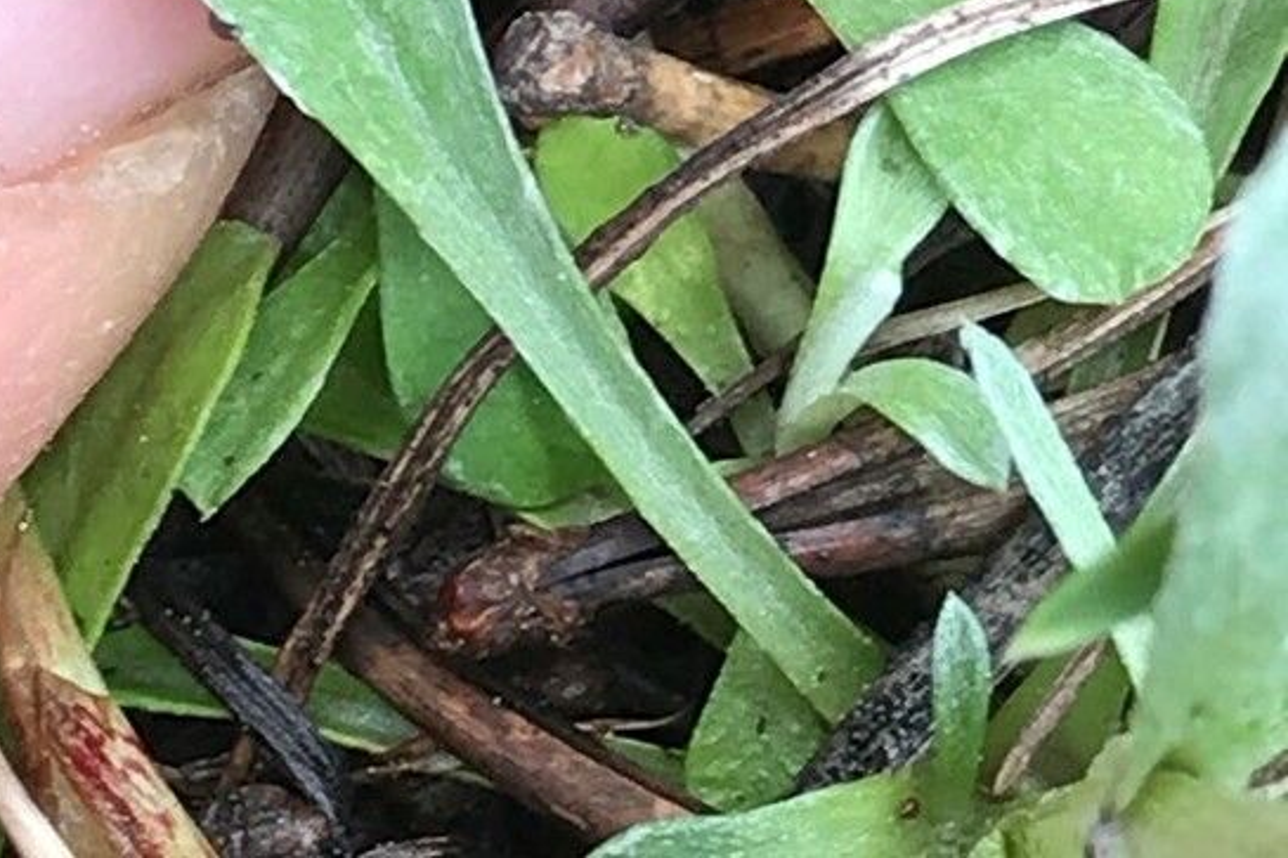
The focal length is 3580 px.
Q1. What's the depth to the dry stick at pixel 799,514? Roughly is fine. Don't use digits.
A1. four inches

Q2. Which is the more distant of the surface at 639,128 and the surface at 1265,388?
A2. the surface at 639,128

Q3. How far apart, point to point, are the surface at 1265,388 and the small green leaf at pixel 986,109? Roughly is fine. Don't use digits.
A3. one inch

